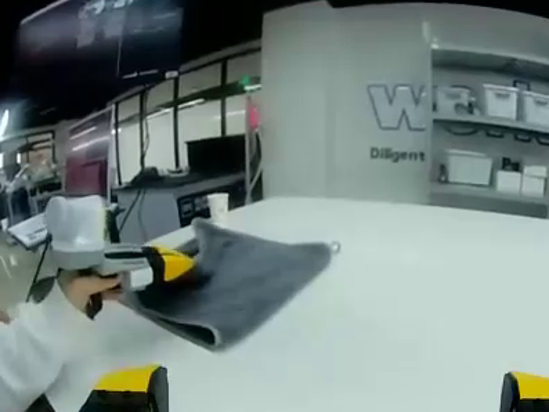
The surface at (310, 130) or the surface at (159, 152): which one is farther away from the camera?
1: the surface at (159, 152) 2: the surface at (310, 130)
-> 1
The surface at (505, 156) or the surface at (368, 53): which one is farther away from the camera?
1: the surface at (368, 53) 2: the surface at (505, 156)
-> 1
The surface at (223, 375) or the surface at (143, 315): which one is farther away from the camera?
1: the surface at (223, 375) 2: the surface at (143, 315)
-> 2
Depth to the surface at (443, 188), please.
1: 354 centimetres 2: 199 centimetres 3: 112 centimetres 4: 631 centimetres
-> 2
